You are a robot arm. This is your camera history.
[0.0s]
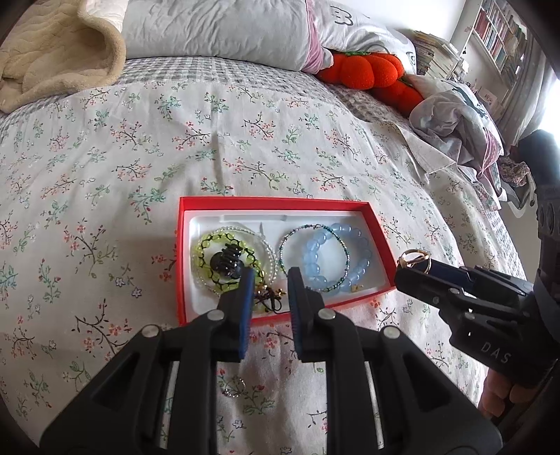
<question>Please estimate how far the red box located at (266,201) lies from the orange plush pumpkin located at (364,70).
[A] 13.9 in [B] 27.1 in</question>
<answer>B</answer>
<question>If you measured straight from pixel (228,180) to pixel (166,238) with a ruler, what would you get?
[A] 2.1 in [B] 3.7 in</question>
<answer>B</answer>
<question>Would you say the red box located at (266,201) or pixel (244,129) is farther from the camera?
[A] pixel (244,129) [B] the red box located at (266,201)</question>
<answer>A</answer>
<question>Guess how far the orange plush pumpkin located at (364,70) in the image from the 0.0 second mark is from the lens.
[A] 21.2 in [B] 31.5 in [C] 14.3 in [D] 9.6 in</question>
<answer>A</answer>
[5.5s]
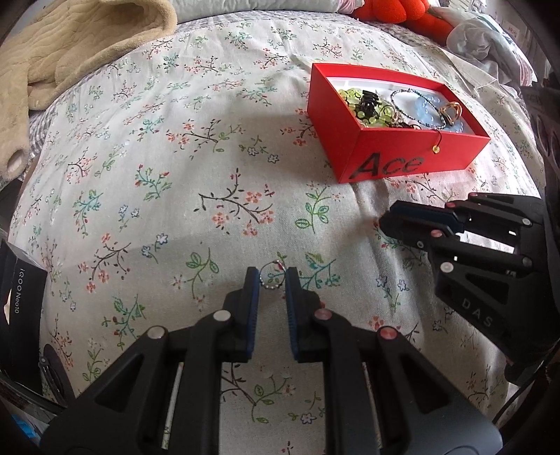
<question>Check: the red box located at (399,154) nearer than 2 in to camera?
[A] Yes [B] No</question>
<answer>B</answer>
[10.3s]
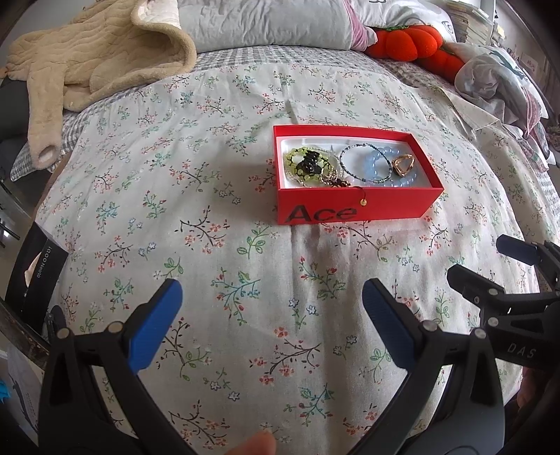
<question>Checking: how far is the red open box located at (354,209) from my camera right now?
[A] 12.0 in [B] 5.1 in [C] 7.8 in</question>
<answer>C</answer>
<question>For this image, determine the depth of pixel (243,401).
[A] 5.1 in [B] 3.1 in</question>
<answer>A</answer>
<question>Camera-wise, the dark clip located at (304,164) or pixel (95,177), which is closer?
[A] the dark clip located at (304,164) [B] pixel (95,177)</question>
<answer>A</answer>
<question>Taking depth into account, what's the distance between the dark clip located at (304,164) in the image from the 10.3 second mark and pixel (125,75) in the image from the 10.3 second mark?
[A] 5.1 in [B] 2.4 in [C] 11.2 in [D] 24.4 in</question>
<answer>D</answer>
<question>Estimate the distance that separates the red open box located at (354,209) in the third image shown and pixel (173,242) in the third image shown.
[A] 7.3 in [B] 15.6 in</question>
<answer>A</answer>
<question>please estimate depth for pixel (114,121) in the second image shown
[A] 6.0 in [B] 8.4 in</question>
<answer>B</answer>
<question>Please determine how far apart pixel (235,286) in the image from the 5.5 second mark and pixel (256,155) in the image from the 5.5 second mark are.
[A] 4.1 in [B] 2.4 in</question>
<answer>A</answer>
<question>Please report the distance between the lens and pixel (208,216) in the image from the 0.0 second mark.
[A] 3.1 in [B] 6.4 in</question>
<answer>B</answer>
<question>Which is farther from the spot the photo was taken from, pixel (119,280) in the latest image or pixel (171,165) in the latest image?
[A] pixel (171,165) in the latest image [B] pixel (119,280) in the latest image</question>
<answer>A</answer>
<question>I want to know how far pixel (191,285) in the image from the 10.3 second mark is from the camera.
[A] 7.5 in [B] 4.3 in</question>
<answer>A</answer>
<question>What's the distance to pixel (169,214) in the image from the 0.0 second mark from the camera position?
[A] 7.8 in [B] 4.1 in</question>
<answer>A</answer>
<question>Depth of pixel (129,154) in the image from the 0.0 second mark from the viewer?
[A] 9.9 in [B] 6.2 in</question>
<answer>A</answer>
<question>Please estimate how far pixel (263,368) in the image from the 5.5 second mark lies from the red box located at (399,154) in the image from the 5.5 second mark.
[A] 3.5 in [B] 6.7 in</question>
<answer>B</answer>
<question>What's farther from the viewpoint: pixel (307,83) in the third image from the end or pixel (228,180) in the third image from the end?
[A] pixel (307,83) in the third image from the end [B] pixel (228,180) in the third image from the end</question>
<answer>A</answer>
